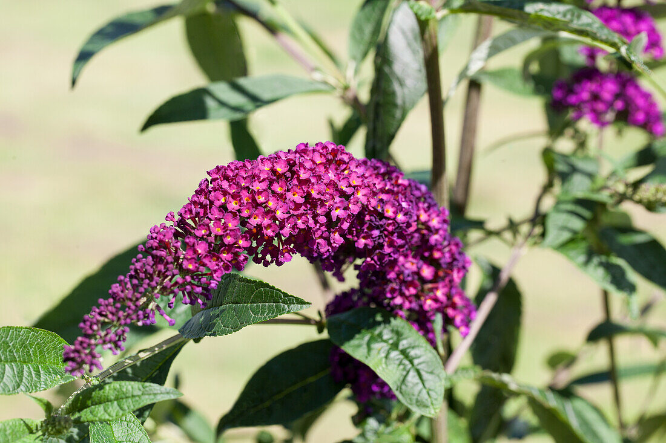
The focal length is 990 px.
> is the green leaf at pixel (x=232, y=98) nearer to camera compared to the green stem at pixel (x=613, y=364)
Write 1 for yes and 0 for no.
1
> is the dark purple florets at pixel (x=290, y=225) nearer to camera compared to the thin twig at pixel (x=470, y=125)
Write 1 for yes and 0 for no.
1
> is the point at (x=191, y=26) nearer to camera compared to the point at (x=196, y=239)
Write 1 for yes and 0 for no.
0
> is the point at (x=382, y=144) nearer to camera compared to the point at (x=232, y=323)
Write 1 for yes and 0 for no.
0
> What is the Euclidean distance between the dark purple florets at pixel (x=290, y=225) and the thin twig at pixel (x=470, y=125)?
205 millimeters
